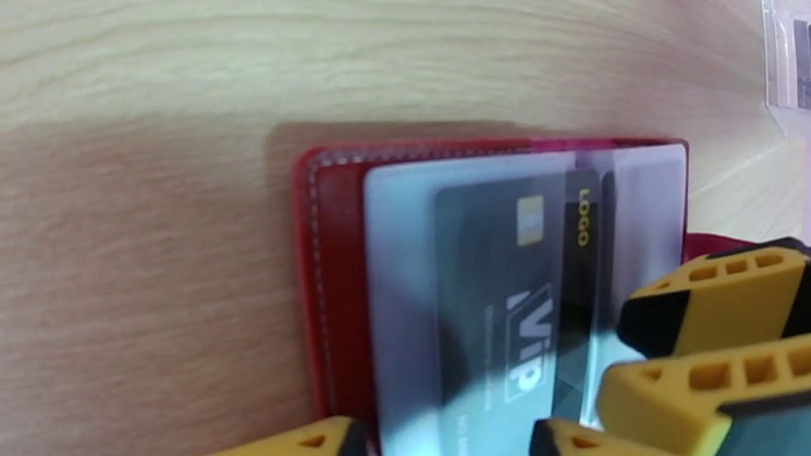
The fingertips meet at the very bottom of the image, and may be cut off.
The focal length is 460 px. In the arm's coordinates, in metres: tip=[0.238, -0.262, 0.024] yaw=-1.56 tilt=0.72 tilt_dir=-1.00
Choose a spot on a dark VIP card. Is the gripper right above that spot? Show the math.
Dark VIP card: pixel (500, 232)
Spot straight below the gripper: (427, 421)
Error right in the image ≈ 0.018 m
Error up in the image ≈ 0.043 m
Image right, in the arm's axes = (cos(yaw), sin(yaw)) = (cos(-1.56), sin(-1.56)) = (0.011, -1.000)
Image up, in the arm's axes = (-sin(yaw), cos(yaw)) = (1.000, 0.011)
Move = error right × image right + error up × image up = 0.018 × (0.011, -1.000) + 0.043 × (1.000, 0.011) = (0.043, -0.018) m
Target = tip + move = (0.238, -0.262) + (0.043, -0.018) = (0.281, -0.280) m
Length of the move = √(0.043² + (-0.018)²) = 0.047 m
Lined up (within 0.02 m)? 0.047 ≥ 0.02, so no
